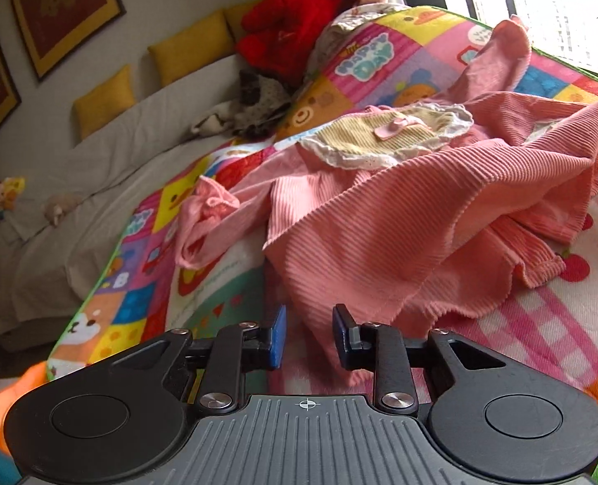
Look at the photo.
Q: Which is the closer of the two, the colourful play mat @ (231,294) or the grey bed cover @ (79,195)?
A: the colourful play mat
Q: Is the spot at (263,168) out past 1 metre from the camera?
A: nope
Q: Which lies at the greater depth: the spot at (143,384) or the spot at (251,351)?
A: the spot at (251,351)
Q: Compute the depth of the spot at (170,152) in camera coordinates.
A: approximately 1.114 metres
Q: How far off is the spot at (439,298) from whoever took this picture?
A: approximately 0.163 metres
